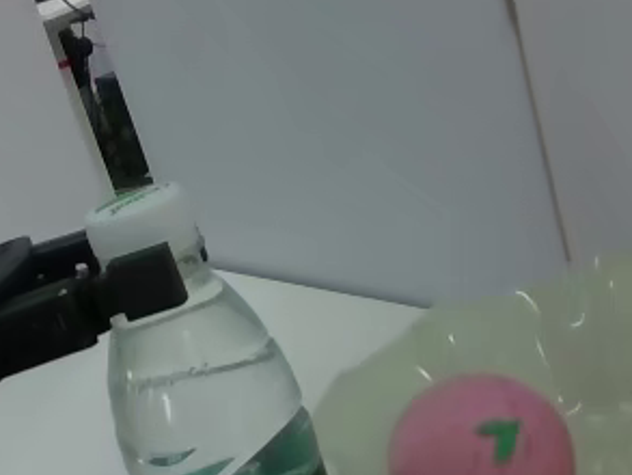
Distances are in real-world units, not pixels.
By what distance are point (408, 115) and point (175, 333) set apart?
33.1 cm

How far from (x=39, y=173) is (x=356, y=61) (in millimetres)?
298

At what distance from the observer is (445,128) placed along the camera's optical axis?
2.195 ft

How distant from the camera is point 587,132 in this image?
59.9cm

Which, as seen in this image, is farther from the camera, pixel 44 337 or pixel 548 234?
pixel 548 234

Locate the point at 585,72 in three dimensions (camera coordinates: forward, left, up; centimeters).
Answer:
(58.6, -11.4, 7.0)

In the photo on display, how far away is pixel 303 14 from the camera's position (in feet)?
2.356

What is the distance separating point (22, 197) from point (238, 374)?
0.546m

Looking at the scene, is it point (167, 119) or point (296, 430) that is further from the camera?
point (167, 119)

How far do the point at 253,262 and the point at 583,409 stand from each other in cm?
35.4

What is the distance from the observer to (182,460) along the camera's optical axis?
38.3 centimetres

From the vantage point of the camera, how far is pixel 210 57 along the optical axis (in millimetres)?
808

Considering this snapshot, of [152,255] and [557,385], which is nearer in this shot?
[152,255]

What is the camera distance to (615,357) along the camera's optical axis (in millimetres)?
571

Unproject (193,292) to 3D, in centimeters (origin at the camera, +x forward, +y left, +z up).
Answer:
(38.2, 3.6, -1.6)

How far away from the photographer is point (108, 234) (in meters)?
0.373

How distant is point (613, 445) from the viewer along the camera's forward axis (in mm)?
540

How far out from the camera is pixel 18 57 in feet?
2.907

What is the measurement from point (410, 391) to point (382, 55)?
204 mm

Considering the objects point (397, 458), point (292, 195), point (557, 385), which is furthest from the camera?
point (292, 195)

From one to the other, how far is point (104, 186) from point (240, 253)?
123 millimetres

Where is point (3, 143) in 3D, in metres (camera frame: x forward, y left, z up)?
(0.884, 0.213, 0.065)

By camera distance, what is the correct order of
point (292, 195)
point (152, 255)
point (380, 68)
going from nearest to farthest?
point (152, 255)
point (380, 68)
point (292, 195)
